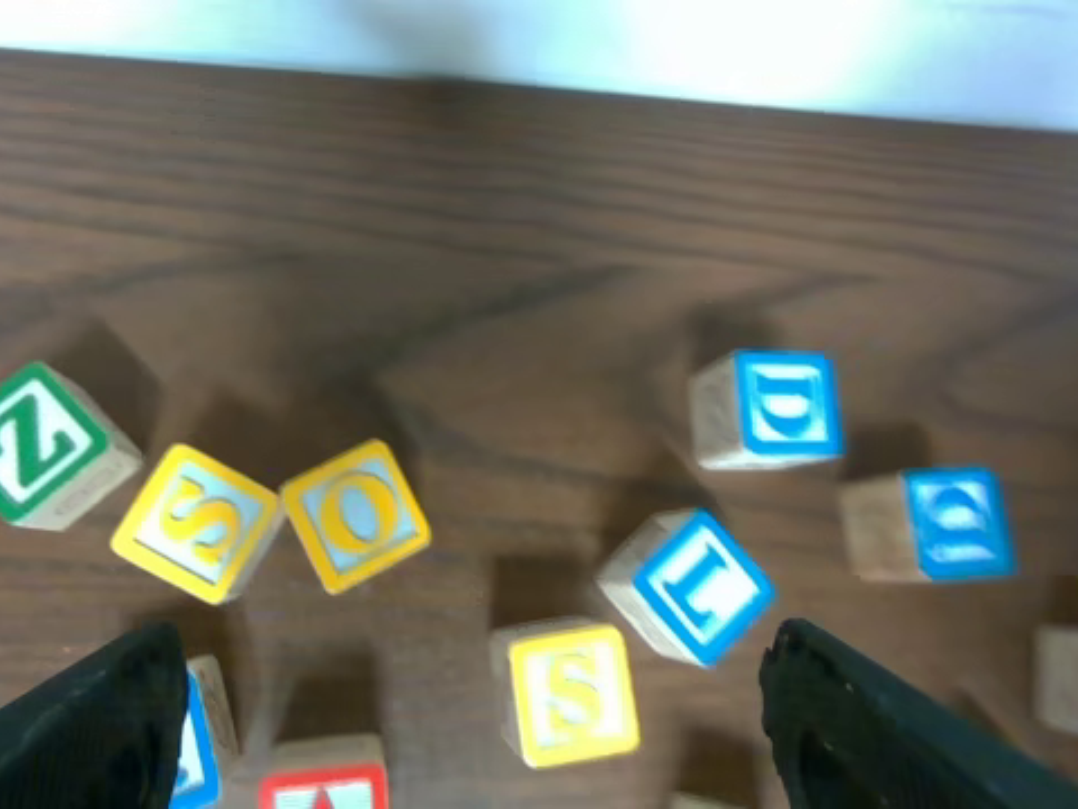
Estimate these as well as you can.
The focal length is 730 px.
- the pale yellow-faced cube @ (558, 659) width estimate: 0.033 metres
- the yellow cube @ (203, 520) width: 0.032 metres
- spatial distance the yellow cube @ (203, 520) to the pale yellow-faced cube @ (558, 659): 0.094 metres
